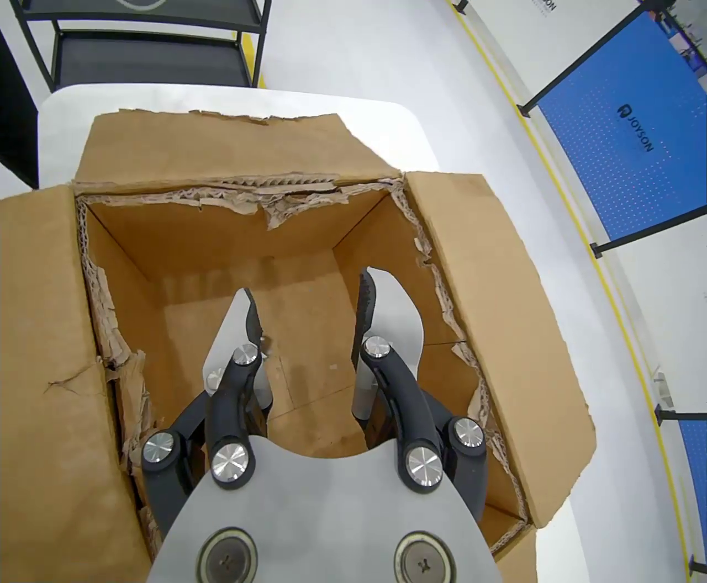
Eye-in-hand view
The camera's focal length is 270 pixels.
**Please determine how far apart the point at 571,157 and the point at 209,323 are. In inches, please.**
Around 118.9 inches.

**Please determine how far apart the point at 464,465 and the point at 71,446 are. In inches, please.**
Around 6.0 inches.

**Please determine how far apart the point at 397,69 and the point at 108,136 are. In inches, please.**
Around 87.0 inches.

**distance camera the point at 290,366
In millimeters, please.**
Around 307 millimeters.

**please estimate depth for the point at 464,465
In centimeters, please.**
Around 6.3 centimeters.

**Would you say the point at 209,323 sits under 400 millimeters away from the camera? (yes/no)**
Yes.

